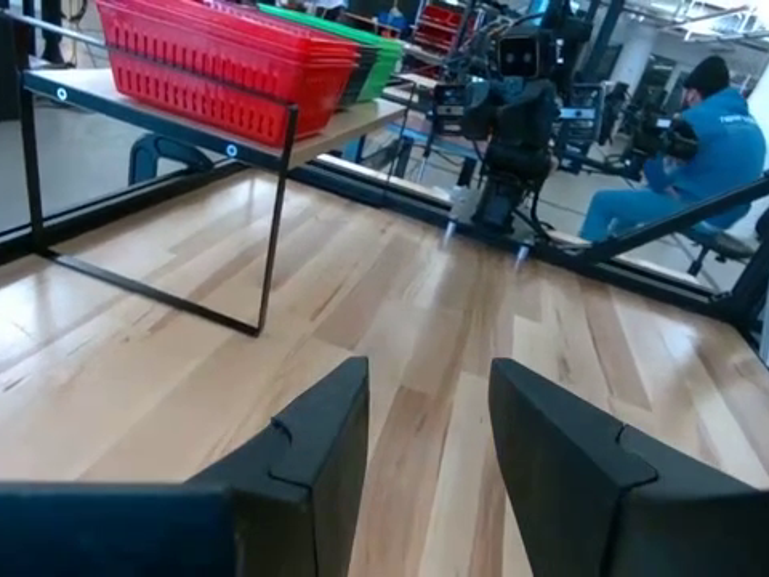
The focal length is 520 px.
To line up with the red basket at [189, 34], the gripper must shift left.
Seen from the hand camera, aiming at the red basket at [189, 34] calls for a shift up.
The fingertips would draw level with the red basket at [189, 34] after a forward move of 25.3 cm.
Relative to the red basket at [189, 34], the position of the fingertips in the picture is lower.
